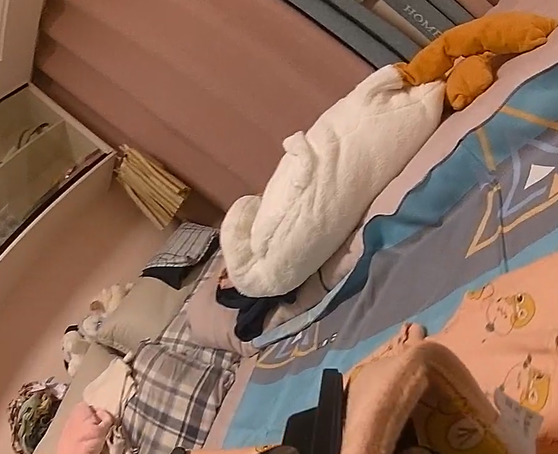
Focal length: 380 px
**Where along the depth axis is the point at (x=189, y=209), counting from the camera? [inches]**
74.6 in.

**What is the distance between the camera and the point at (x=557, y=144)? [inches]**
13.2 in or so.

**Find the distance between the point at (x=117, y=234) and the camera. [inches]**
It's roughly 70.6 in from the lens.

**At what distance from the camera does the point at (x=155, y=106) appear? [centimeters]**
About 159.2 cm from the camera.

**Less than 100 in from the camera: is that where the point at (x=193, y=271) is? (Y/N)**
Y.

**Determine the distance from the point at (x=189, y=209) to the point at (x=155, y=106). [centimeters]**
That's roughly 55.5 cm.

